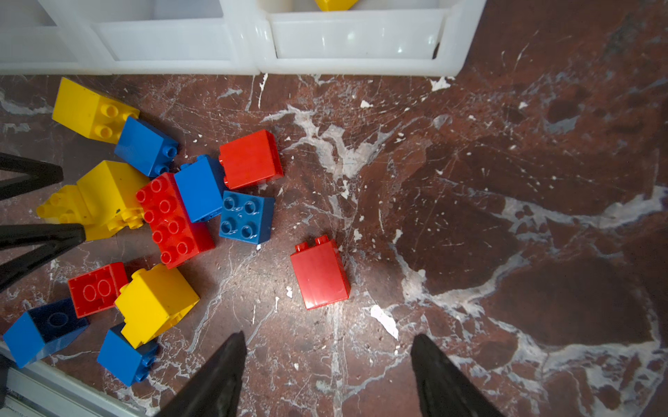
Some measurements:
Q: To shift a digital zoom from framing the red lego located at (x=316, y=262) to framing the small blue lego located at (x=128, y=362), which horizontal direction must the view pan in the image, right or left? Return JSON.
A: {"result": "left"}
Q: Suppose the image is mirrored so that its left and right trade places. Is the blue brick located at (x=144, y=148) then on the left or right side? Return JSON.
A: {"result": "right"}
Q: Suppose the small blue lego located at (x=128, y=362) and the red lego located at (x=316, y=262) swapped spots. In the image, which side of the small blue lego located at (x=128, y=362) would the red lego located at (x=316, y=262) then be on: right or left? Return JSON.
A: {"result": "left"}
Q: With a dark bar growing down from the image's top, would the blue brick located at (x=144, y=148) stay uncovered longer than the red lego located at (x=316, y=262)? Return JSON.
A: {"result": "no"}
